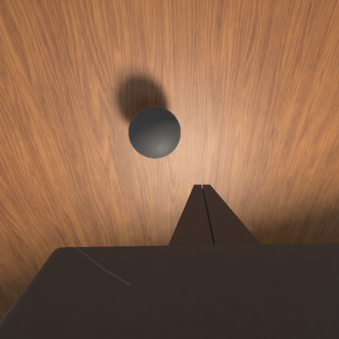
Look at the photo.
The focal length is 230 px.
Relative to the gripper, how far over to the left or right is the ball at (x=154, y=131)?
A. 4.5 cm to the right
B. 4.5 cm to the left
B
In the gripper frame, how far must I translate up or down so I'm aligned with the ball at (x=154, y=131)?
1.0 cm up
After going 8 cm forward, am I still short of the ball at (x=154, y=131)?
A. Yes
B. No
A
